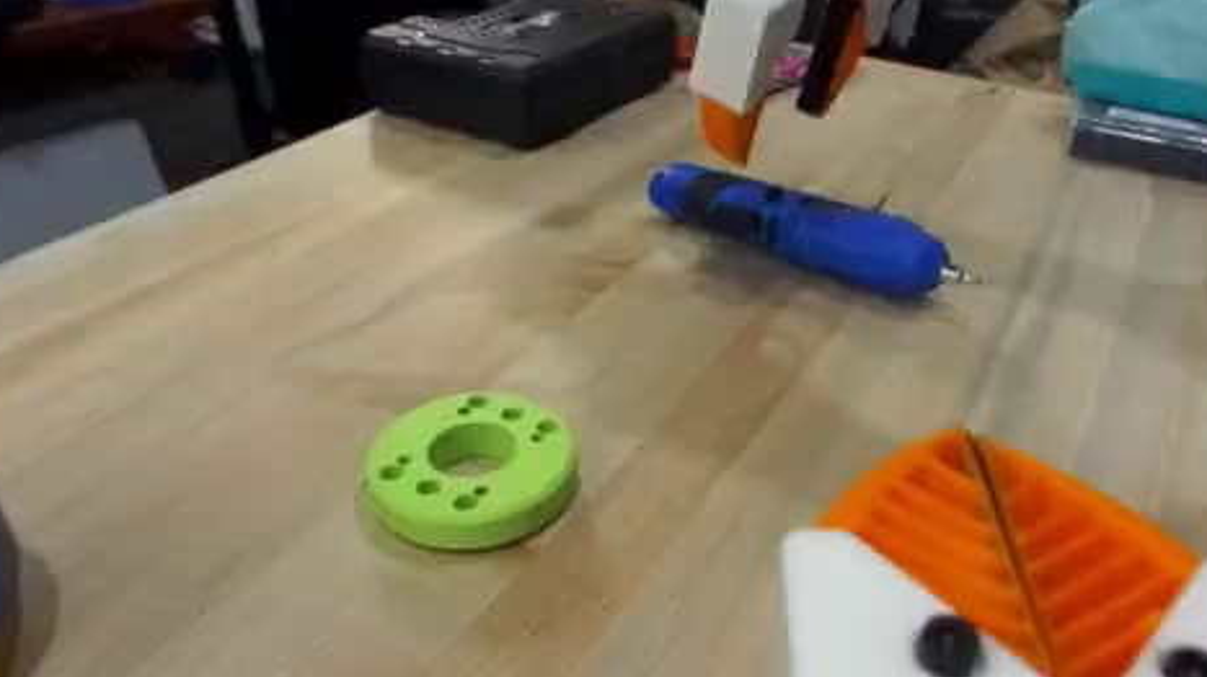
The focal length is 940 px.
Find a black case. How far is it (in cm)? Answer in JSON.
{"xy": [507, 73], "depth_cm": 69.4}
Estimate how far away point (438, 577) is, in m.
0.375
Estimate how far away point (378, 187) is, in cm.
65.6
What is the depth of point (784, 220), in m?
0.574
